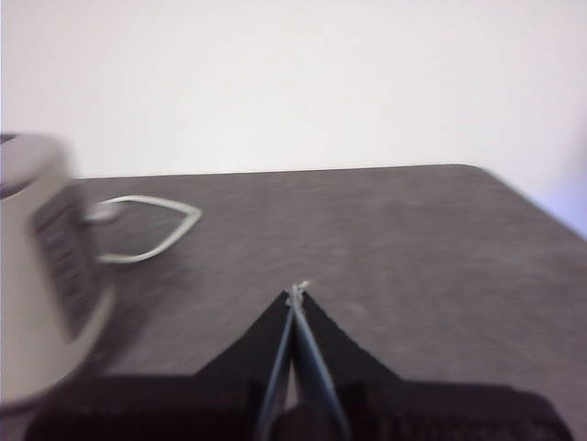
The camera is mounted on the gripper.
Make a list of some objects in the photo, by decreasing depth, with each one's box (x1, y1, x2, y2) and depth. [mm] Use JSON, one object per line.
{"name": "white power cord", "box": [98, 195, 202, 264], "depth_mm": 617}
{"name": "beige electric appliance", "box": [0, 134, 115, 407], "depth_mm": 299}

